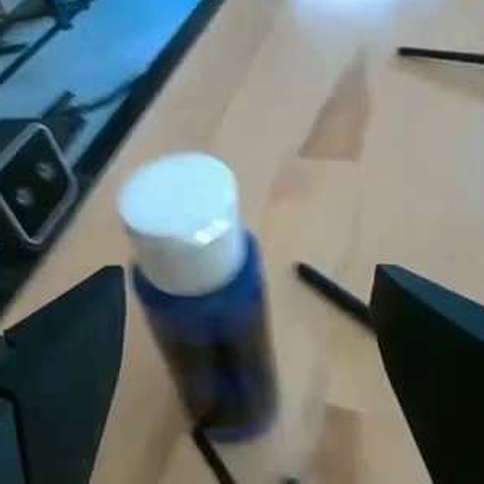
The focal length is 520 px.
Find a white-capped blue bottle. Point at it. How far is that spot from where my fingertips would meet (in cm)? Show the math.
Where the fingertips would meet: pixel (257, 282), depth ≈ 10.9 cm
White-capped blue bottle: pixel (199, 284), depth ≈ 12.0 cm
Forward = object depth − fingertip depth = 12.0 − 10.9 = 1.1 cm
Right of the fingertips ≈ -1.2 cm
Down from the fingertips ≈ 0.2 cm
Straight-line distance = √(forward² + right² + down²) = √(1.1² + (-1.2)² + 0.2²) = 1.6 cm
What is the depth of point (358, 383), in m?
0.180
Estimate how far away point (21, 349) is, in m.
0.067
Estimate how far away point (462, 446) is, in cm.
7.4
